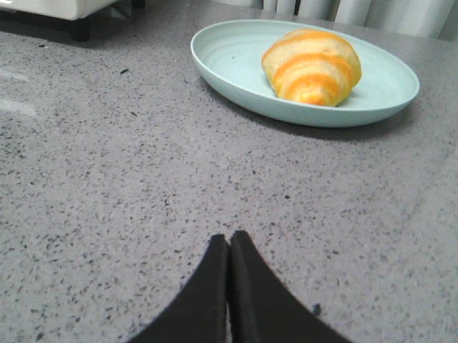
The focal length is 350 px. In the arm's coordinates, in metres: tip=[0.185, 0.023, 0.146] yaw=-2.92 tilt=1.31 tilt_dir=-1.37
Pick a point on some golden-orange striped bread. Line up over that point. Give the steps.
Golden-orange striped bread: at (312, 67)
Spot straight below the gripper: (224, 324)
Offset right in the image ≈ 0.064 m
Offset up in the image ≈ 0.185 m
Image right, in the arm's axes = (cos(yaw), sin(yaw)) = (cos(-2.92), sin(-2.92)) = (-0.976, -0.220)
Image up, in the arm's axes = (-sin(yaw), cos(yaw)) = (0.220, -0.976)
Move = offset right × image right + offset up × image up = 0.064 × (-0.976, -0.220) + 0.185 × (0.220, -0.976) = (-0.022, -0.195) m
Target = tip + move = (0.185, 0.023) + (-0.022, -0.195) = (0.163, -0.172) m
Length of the move = √((-0.022)² + (-0.195)²) = 0.196 m
Lined up already (within 0.02 m)? 0.196 ≥ 0.02, so no
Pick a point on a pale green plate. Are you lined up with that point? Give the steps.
Pale green plate: at (229, 61)
Spot straight below the gripper: (224, 324)
Offset right in the image ≈ 0.003 m
Offset up in the image ≈ 0.270 m
Image right, in the arm's axes = (cos(yaw), sin(yaw)) = (cos(-2.92), sin(-2.92)) = (-0.976, -0.220)
Image up, in the arm's axes = (-sin(yaw), cos(yaw)) = (0.220, -0.976)
Move = offset right × image right + offset up × image up = 0.003 × (-0.976, -0.220) + 0.270 × (0.220, -0.976) = (0.056, -0.264) m
Target = tip + move = (0.185, 0.023) + (0.056, -0.264) = (0.241, -0.241) m
Length of the move = √(0.056² + (-0.264)²) = 0.270 m
Lined up (within 0.02 m)? 0.270 ≥ 0.02, so no
